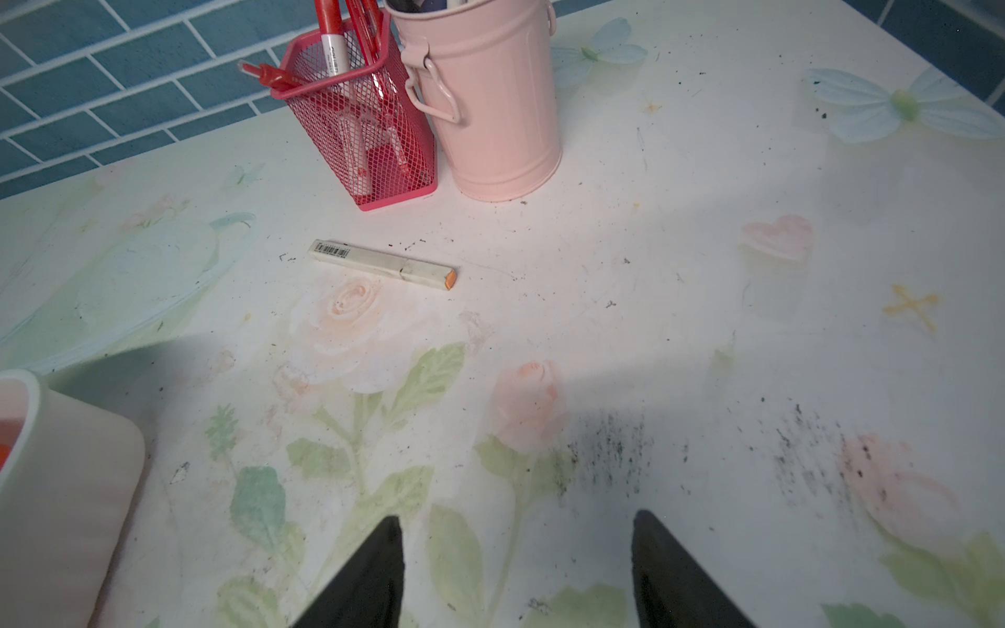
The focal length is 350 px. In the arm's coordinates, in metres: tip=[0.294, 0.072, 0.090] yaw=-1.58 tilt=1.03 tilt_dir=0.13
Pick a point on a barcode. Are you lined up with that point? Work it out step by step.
Barcode: pixel (322, 247)
Where the gripper would land, going straight down: (549, 539)
Error right in the picture ≈ -0.169 m
Error up in the picture ≈ 0.189 m
Picture right, in the arm's axes = (cos(yaw), sin(yaw)) = (cos(-1.58), sin(-1.58)) = (-0.009, -1.000)
Picture up, in the arm's axes = (-sin(yaw), cos(yaw)) = (1.000, -0.009)
Move = error right * picture right + error up * picture up = -0.169 * (-0.009, -1.000) + 0.189 * (1.000, -0.009) = (0.191, 0.167) m
Goal = tip + move = (0.294, 0.072) + (0.191, 0.167) = (0.485, 0.239) m
Length of the move = sqrt(0.191^2 + 0.167^2) = 0.254 m
Lined up (within 0.02 m)? 0.254 >= 0.02, so no
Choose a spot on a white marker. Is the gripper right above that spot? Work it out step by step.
White marker: pixel (434, 276)
Where the gripper would land, going straight down: (549, 539)
Error right in the picture ≈ -0.069 m
Error up in the picture ≈ 0.147 m
Picture right, in the arm's axes = (cos(yaw), sin(yaw)) = (cos(-1.58), sin(-1.58)) = (-0.009, -1.000)
Picture up, in the arm's axes = (-sin(yaw), cos(yaw)) = (1.000, -0.009)
Move = error right * picture right + error up * picture up = -0.069 * (-0.009, -1.000) + 0.147 * (1.000, -0.009) = (0.148, 0.068) m
Goal = tip + move = (0.294, 0.072) + (0.148, 0.068) = (0.442, 0.140) m
Length of the move = sqrt(0.148^2 + 0.068^2) = 0.163 m
Lined up (within 0.02 m)? 0.163 >= 0.02, so no
